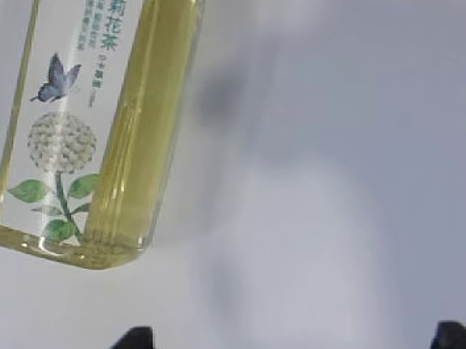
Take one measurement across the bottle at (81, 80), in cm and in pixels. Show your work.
True size ≈ 7.0 cm
Endpoints: (21, 68), (179, 100)
Apparent size = √((179 − 21)² + (100 − 68)²) = 161 px
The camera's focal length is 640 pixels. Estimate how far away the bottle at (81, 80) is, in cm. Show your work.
Distance from the camera = focal length × true size / apparent size = 640 × 7.0 / 161 = 27.8 cm
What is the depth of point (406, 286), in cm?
31.5
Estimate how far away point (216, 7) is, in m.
0.317
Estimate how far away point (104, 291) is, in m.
0.330
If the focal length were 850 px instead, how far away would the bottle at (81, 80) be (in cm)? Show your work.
Distance from the camera = focal length × true size / apparent size = 850 × 7.0 / 161 = 37.0 cm
